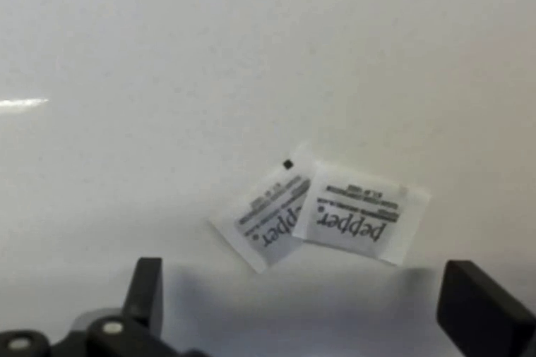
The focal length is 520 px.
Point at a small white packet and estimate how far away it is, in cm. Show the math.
Location: (364, 211)
Edges: (305, 198), (416, 229)
Span in pixels = sqrt((416 - 305)**2 + (229 - 198)**2) = 115 px
True span ~ 3.8 cm
Distance from the camera = focal length * true span / span in pixels = 520 * 3.8 / 115 = 17.2 cm
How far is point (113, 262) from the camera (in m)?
0.175
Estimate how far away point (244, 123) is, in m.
0.157
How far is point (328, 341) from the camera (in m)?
0.184
